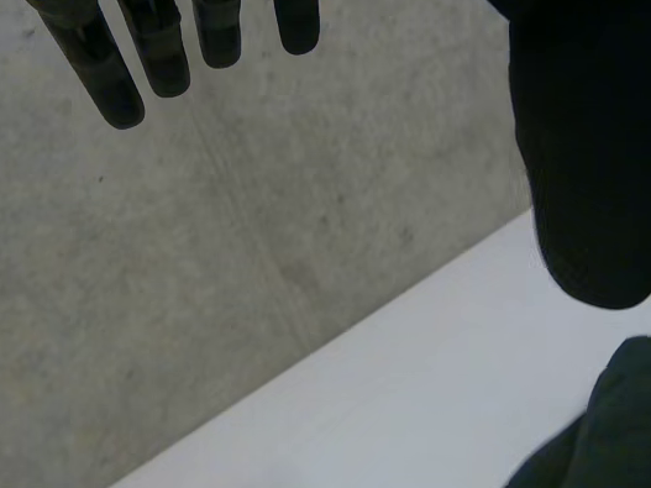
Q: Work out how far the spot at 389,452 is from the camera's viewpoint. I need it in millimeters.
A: 451
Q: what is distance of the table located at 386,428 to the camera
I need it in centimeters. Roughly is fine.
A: 48
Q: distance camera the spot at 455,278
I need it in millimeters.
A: 698
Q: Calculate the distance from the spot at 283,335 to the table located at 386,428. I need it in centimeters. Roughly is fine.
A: 21
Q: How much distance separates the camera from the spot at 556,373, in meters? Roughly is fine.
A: 0.45
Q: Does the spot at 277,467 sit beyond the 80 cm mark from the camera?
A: no
